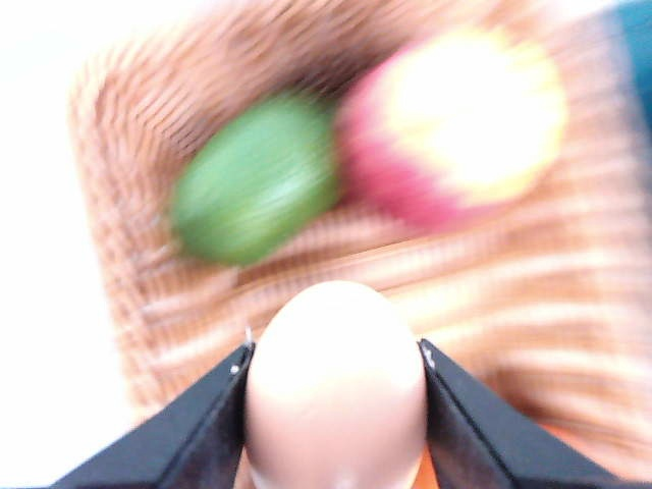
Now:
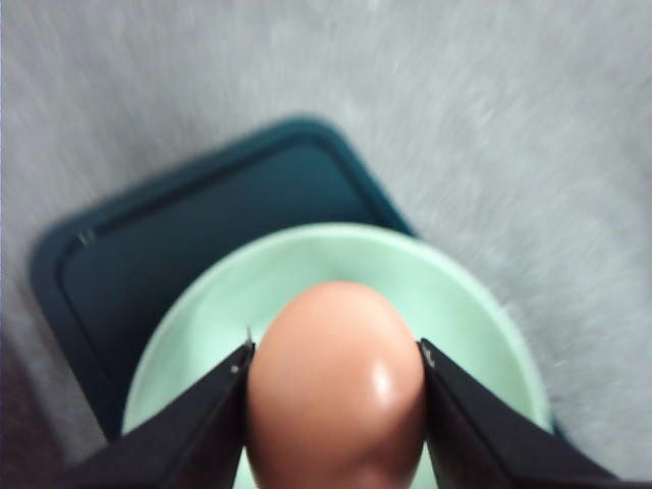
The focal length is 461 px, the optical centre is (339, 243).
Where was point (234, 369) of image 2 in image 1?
on the gripper
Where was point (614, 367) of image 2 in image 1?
out of view
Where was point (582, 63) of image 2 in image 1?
out of view
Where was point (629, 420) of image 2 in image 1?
out of view
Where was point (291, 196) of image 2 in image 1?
out of view
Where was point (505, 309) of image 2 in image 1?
out of view
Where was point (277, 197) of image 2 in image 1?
out of view
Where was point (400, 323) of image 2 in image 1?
moved
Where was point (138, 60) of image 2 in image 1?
out of view
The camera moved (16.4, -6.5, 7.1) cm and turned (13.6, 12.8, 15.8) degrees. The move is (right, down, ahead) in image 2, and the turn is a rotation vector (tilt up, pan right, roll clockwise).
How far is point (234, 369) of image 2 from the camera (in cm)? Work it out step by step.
In image 1: it moves with the camera, so can't triangulate
Depth ≈ 10.8 cm
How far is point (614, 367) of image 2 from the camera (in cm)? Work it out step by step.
In image 1: out of view, so can't triangulate
Depth ≈ 23.9 cm
